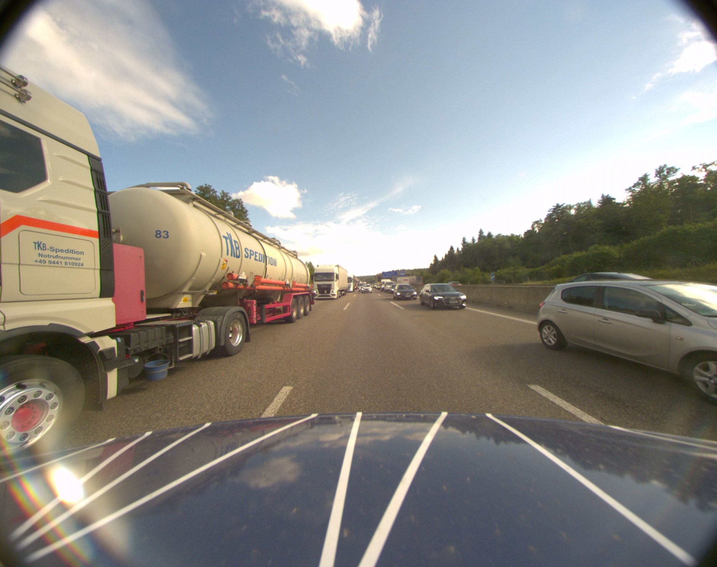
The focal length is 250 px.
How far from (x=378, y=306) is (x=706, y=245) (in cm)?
3678

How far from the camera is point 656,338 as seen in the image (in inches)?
134

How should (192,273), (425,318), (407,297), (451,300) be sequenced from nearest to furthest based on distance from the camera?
1. (192,273)
2. (425,318)
3. (451,300)
4. (407,297)

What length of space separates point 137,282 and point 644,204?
9815 centimetres

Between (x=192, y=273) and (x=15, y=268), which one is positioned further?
(x=192, y=273)

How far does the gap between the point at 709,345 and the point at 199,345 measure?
7.22 m

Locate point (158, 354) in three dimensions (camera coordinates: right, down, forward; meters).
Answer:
(-3.11, 1.05, 3.89)

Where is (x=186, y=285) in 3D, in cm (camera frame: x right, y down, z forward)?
(-326, -2, 473)

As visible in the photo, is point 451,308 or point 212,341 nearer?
point 212,341

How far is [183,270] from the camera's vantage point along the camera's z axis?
457cm

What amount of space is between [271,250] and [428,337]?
22.0 feet

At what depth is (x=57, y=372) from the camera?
2.74 metres

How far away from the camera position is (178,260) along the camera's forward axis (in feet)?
14.6

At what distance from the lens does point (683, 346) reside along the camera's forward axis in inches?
124

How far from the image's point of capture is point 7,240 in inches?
83.1

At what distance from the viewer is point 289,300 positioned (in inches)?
403

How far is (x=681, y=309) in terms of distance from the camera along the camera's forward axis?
424 centimetres

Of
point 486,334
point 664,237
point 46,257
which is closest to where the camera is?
point 46,257

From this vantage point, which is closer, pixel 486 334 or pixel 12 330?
pixel 12 330

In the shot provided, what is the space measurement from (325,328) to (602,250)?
161 feet

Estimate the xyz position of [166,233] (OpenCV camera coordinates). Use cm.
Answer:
(-338, -93, 441)

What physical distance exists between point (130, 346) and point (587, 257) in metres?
55.7

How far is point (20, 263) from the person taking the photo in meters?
2.19
